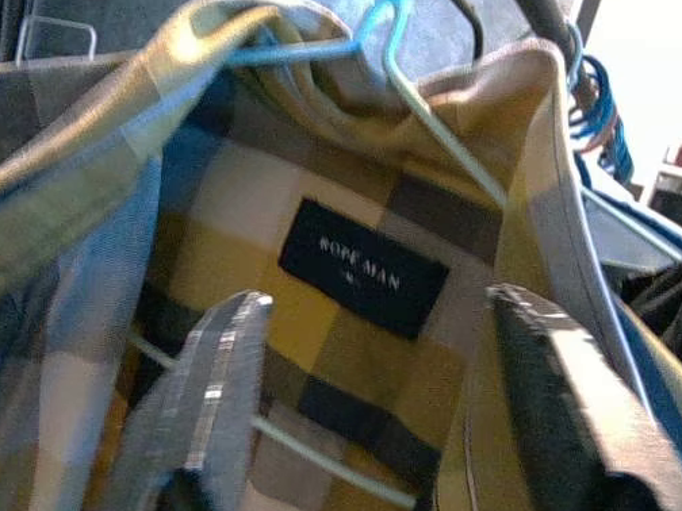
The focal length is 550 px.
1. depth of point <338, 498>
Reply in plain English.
Its depth is about 201 mm.
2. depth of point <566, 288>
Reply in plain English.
Its depth is about 115 mm.
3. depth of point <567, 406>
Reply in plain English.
Its depth is about 74 mm.
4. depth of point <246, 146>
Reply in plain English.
Its depth is about 222 mm.
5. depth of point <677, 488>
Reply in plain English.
Its depth is about 64 mm.
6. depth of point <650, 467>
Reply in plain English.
Its depth is about 65 mm.
